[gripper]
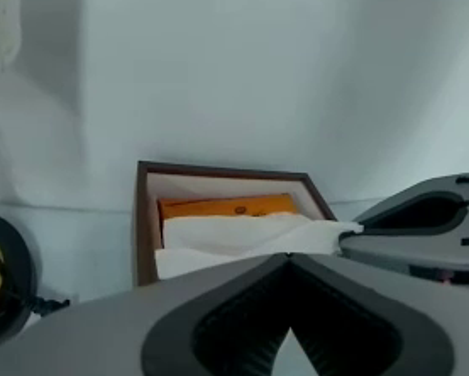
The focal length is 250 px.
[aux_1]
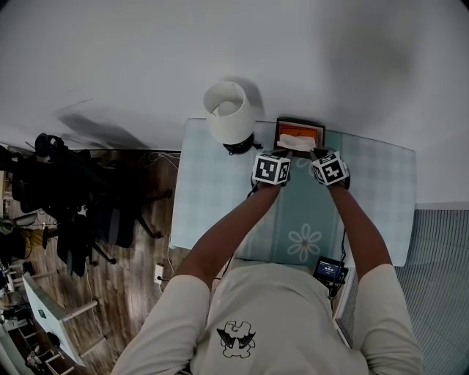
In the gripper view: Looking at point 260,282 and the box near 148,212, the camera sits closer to point 260,282.
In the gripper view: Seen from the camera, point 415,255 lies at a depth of 12.7 cm.
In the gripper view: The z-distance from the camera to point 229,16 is 18.0 cm.
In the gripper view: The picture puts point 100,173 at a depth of 26.1 cm.
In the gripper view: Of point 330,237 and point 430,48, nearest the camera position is point 330,237.
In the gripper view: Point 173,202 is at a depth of 24.7 cm.
